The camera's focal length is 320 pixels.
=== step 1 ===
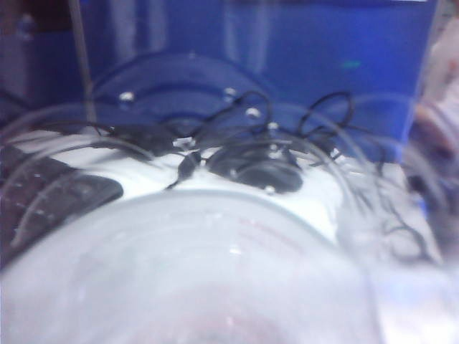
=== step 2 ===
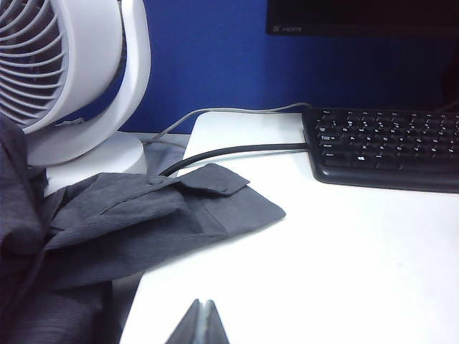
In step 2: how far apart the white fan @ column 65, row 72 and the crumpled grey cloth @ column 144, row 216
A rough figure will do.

~15 centimeters

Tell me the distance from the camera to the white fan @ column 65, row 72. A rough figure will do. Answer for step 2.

Looks like 27 centimeters.

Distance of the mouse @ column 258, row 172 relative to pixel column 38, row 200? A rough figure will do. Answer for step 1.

~19 centimeters

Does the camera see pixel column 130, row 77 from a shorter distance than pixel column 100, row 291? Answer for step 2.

no

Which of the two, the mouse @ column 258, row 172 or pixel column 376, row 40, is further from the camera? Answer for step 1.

That's pixel column 376, row 40.

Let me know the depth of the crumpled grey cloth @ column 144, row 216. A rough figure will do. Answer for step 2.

It's 22 centimeters away.

